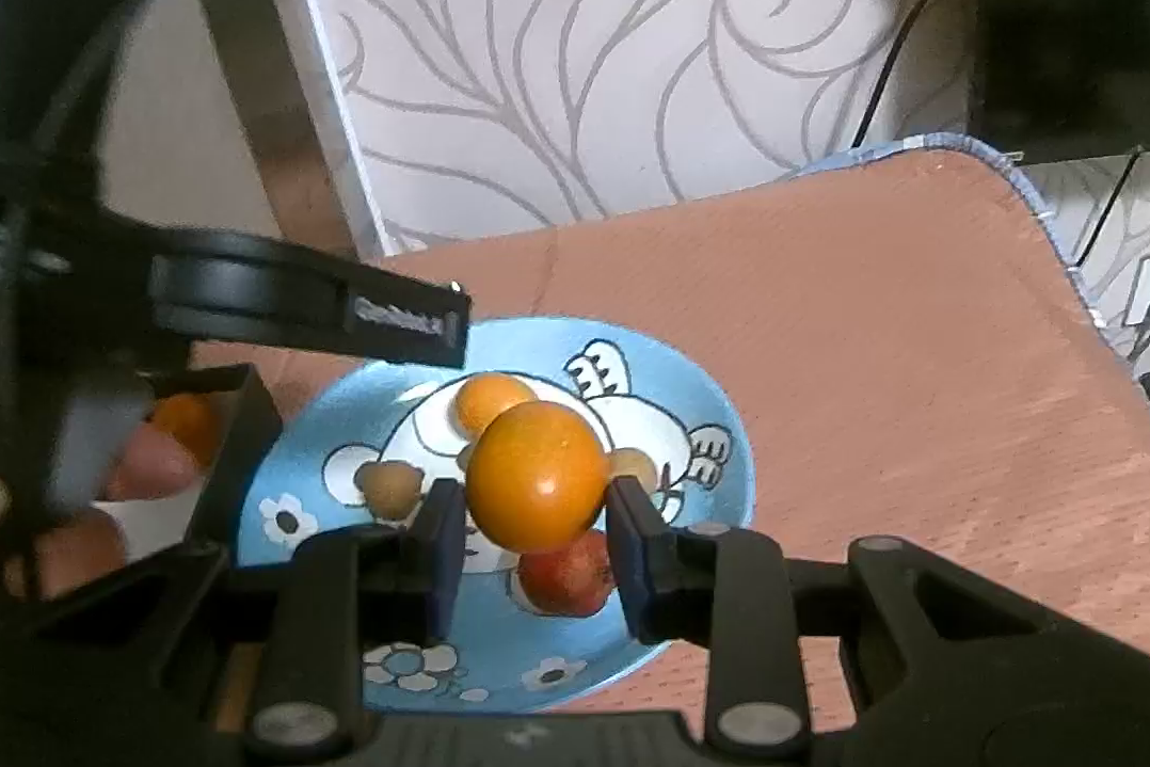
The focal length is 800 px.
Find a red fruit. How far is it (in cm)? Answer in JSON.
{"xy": [568, 578], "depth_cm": 26.0}
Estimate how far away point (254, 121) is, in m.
0.517
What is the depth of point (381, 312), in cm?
17.5
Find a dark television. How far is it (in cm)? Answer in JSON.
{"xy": [1136, 19], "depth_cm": 42.9}
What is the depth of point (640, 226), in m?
0.495
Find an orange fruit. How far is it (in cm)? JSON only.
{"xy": [538, 463], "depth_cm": 13.5}
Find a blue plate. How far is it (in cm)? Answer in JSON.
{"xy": [508, 655], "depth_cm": 26.5}
